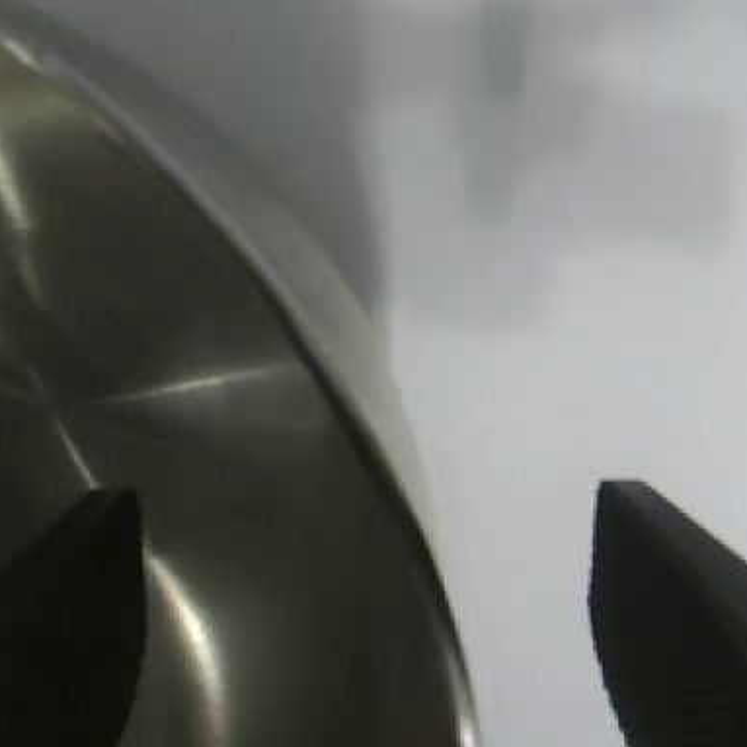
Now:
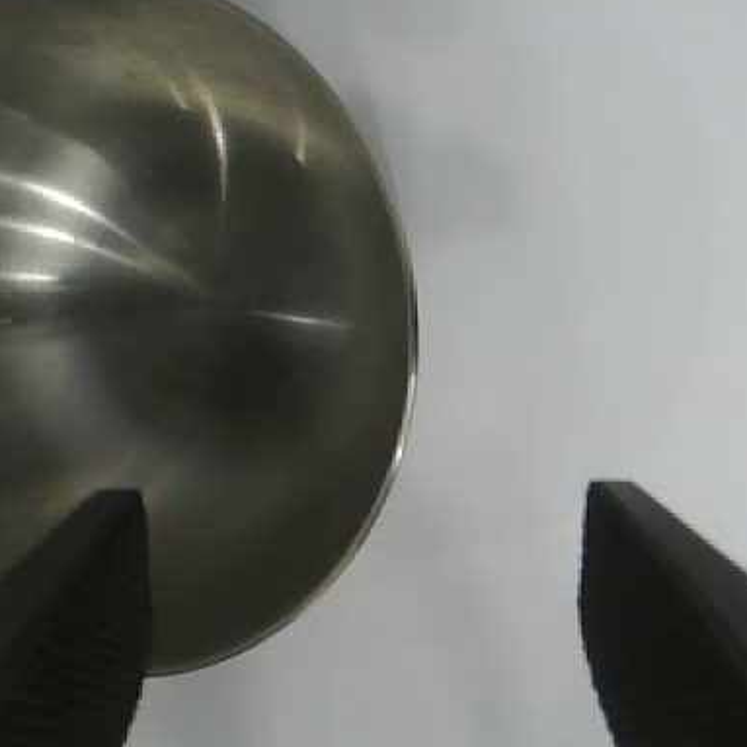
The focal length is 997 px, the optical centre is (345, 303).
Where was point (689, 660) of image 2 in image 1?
on the gripper
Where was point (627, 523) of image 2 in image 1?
on the gripper
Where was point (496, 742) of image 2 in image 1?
out of view
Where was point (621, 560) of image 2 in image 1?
on the gripper
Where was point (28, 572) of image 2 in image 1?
on the gripper
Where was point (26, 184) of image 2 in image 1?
out of view
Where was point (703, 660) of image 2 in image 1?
on the gripper
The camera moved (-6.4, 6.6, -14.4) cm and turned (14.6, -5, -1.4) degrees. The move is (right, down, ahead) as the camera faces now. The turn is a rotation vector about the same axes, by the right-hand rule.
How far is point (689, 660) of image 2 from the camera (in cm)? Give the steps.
In image 1: it moves with the camera, so can't triangulate
Depth by eye ≈ 8.9 cm
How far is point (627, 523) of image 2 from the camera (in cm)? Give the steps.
In image 1: it moves with the camera, so can't triangulate
Depth by eye ≈ 10.5 cm
